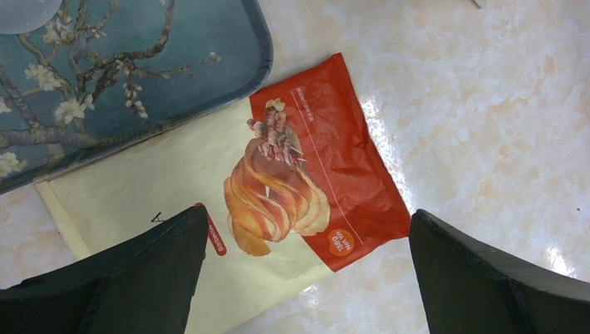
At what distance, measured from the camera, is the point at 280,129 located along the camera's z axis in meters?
0.330

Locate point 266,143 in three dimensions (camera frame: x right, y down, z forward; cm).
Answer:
(-2.6, -2.1, 33.0)

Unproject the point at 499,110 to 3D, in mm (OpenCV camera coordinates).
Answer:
(228, -64, 394)

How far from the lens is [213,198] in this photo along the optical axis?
1.050 feet

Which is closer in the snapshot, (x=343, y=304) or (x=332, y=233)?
(x=332, y=233)

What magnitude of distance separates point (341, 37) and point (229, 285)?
258mm

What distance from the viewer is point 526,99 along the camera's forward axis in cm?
39.9

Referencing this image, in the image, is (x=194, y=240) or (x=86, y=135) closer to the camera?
(x=194, y=240)

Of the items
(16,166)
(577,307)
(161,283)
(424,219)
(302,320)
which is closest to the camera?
(577,307)

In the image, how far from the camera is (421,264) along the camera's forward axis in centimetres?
13.1

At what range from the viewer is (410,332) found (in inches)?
15.50

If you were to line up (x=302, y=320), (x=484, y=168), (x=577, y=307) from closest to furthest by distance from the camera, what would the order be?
(x=577, y=307) < (x=302, y=320) < (x=484, y=168)

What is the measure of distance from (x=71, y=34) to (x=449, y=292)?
1.131 feet

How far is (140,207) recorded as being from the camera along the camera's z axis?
30.8cm

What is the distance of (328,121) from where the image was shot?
34.1 cm

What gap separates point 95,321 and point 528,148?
18.00 inches

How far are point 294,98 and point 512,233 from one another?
300 millimetres

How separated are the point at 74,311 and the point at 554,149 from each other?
19.34 inches

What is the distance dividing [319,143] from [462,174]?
0.172 metres

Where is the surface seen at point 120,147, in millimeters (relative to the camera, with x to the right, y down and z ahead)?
(-150, -17, 310)

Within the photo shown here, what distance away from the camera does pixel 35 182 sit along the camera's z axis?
0.303 m

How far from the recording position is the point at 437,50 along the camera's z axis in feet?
1.232

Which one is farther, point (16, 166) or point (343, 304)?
point (343, 304)
